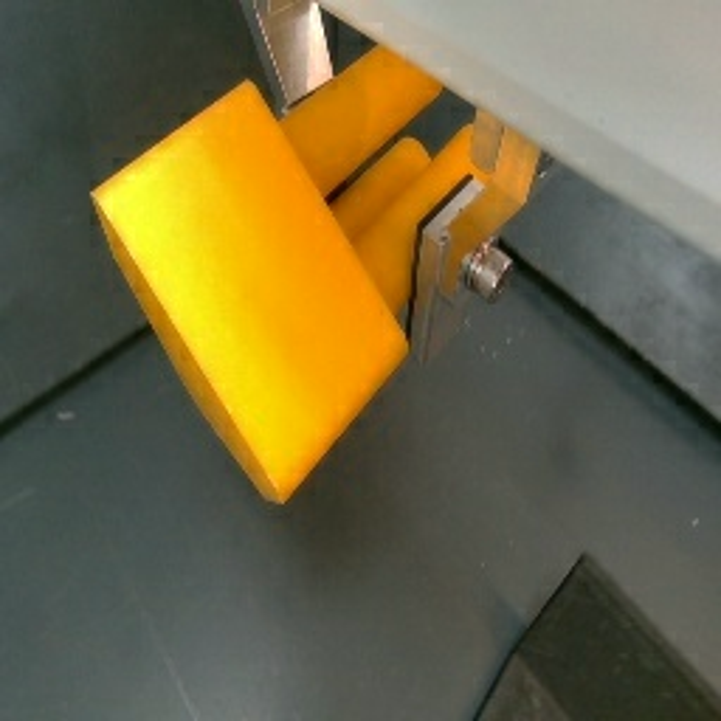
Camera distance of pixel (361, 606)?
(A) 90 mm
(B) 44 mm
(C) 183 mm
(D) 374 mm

(C)

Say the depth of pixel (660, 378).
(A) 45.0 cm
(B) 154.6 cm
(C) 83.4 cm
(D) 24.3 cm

(D)

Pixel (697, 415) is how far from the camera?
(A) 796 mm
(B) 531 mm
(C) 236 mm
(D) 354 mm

(C)

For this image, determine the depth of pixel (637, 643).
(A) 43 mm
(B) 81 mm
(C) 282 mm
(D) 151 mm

(D)

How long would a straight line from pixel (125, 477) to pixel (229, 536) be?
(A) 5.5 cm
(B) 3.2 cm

(A)

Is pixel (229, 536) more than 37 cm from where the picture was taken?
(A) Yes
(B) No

(B)

